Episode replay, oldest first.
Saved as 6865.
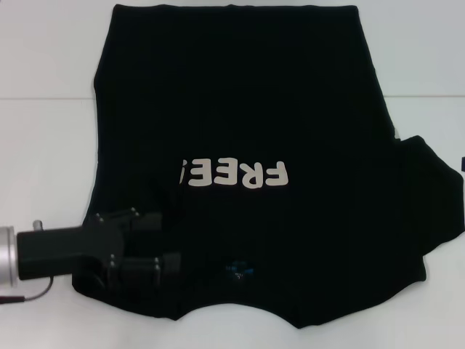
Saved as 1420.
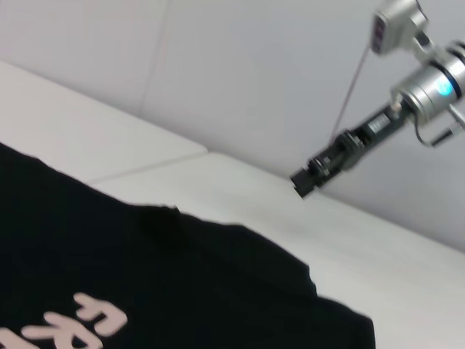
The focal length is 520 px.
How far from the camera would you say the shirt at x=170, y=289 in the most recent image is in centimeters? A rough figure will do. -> 44 cm.
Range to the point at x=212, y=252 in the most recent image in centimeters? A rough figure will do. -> 52 cm.
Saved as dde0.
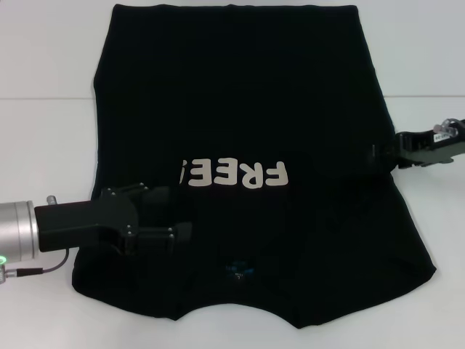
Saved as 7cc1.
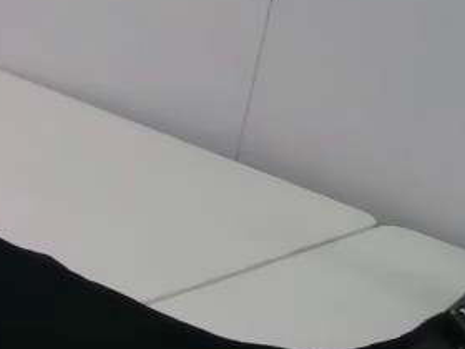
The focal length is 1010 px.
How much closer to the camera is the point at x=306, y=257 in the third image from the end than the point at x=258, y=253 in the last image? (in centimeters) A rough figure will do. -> 13 cm.
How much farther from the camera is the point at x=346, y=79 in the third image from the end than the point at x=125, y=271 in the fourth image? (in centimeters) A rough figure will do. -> 19 cm.
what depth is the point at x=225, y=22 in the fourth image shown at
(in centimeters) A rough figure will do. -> 95 cm.
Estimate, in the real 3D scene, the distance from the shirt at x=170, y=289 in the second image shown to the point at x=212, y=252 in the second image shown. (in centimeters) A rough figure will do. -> 9 cm.
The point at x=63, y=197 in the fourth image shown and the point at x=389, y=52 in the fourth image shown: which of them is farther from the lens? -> The point at x=389, y=52 in the fourth image shown.
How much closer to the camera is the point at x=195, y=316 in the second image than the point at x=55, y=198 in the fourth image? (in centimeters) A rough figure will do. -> 33 cm.
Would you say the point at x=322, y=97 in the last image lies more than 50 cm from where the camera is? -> Yes.
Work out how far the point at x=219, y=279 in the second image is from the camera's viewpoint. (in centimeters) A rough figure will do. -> 48 cm.
